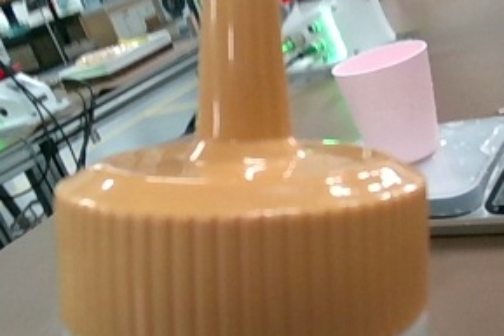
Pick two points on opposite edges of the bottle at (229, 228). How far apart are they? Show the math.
Physical span ≈ 4.7 cm
Endpoints: (58, 228), (426, 228)
Span in pixels = 426 − 58 = 368 px
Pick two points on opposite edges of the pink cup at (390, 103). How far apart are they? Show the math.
Physical span ≈ 6.2 cm
Endpoints: (352, 110), (432, 96)
Span in pixels = √((432 − 352)² + (110 − 96)²) = 81 px
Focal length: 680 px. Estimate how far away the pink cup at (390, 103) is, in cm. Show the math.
Distance from the camera = focal length × physical span / span in pixels = 680 × 6.2 / 81 = 52.0 cm
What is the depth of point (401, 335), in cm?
8.8
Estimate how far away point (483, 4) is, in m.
1.206
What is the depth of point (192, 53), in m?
1.958
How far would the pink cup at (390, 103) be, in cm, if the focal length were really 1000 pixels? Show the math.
Distance from the camera = focal length × physical span / span in pixels = 1000 × 6.2 / 81 = 76.5 cm
